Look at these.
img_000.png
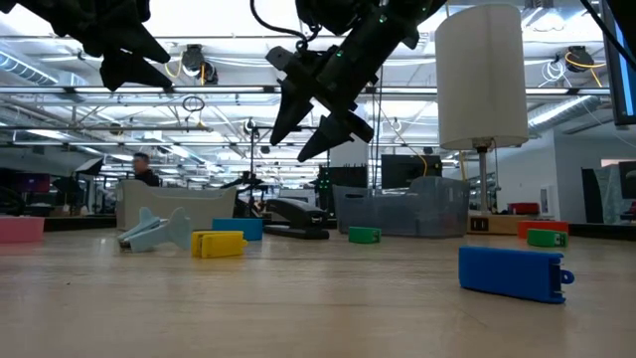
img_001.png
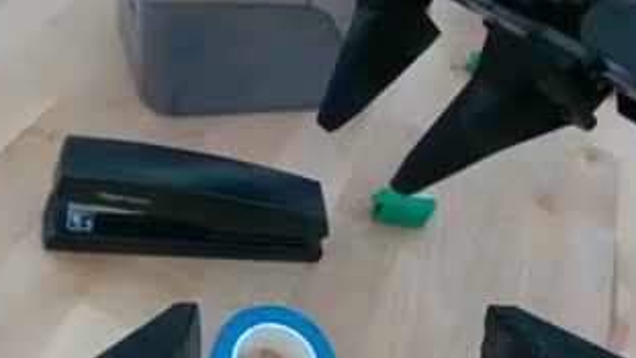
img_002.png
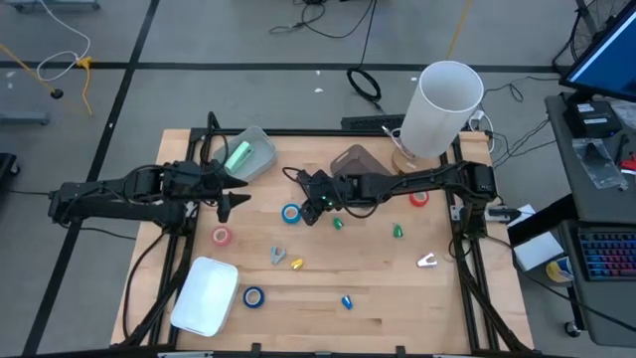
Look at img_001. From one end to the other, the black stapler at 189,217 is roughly 0.14 meters.
